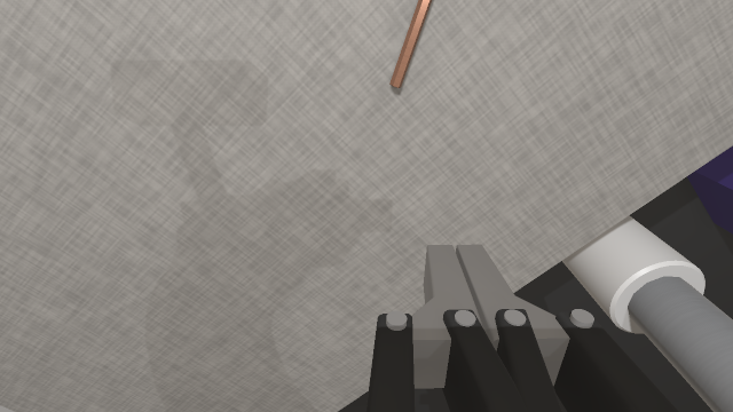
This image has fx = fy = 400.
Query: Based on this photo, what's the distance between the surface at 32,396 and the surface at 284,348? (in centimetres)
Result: 27.8
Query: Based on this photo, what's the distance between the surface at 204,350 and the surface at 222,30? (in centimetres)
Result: 30.8
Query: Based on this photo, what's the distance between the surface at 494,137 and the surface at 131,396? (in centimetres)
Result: 45.7
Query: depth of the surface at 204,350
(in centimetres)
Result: 40.7
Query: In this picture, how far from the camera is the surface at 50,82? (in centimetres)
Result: 28.1
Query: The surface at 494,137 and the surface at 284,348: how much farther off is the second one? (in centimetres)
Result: 9.4
